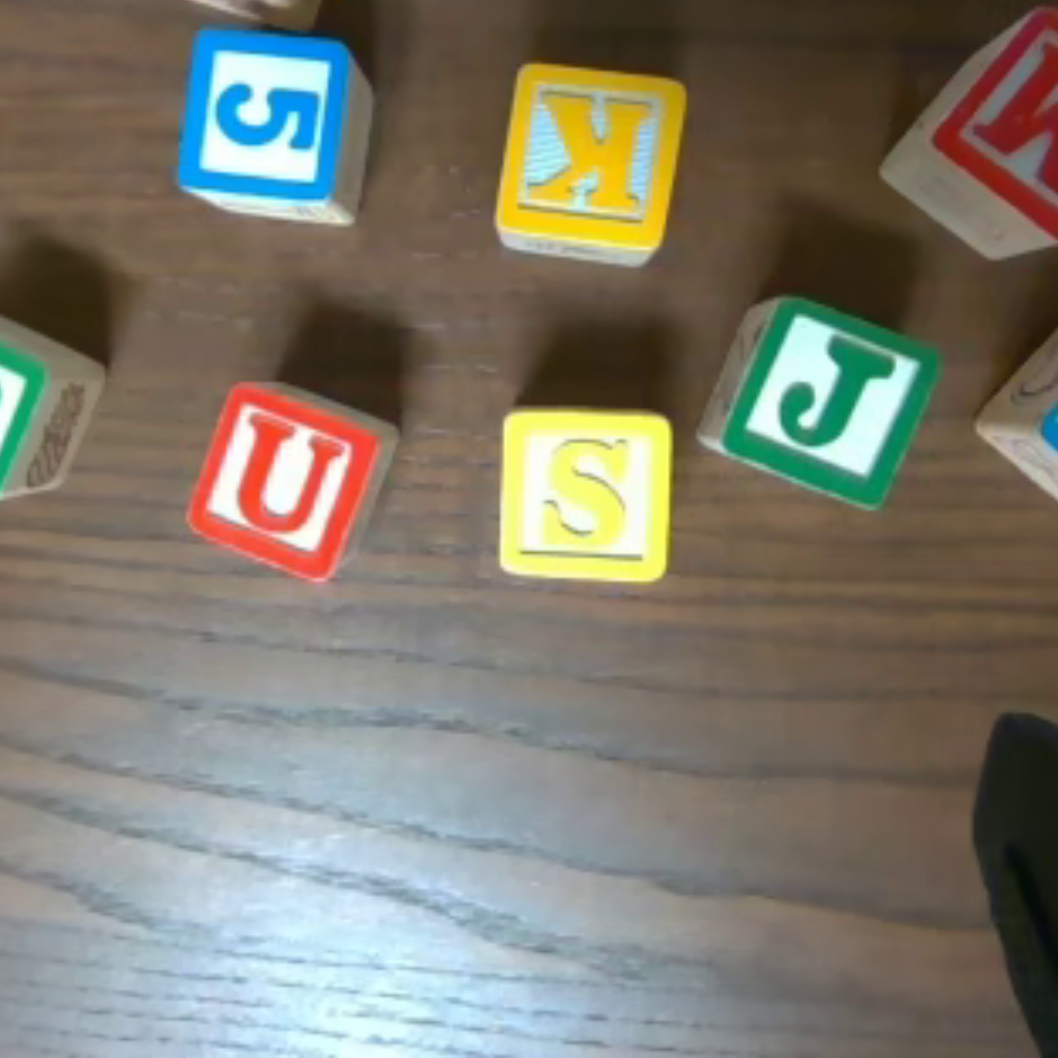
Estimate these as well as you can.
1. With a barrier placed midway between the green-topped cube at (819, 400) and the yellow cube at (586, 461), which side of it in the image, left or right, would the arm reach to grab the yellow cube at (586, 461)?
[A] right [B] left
B
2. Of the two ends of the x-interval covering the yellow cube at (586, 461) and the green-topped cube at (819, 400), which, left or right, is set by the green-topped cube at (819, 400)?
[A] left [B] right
B
